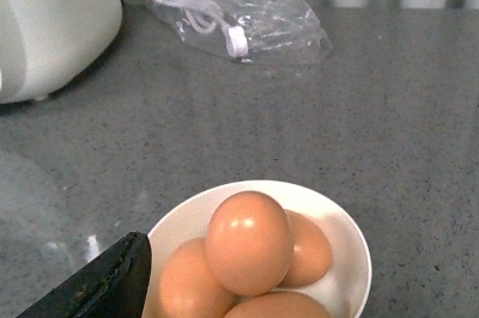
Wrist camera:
are the fingers sitting to the left of the bowl at pixel x=341, y=291? Yes or no? -> Yes.
What's the vertical direction in the image for the gripper to retreat from the bowl at pixel x=341, y=291? -> Up.
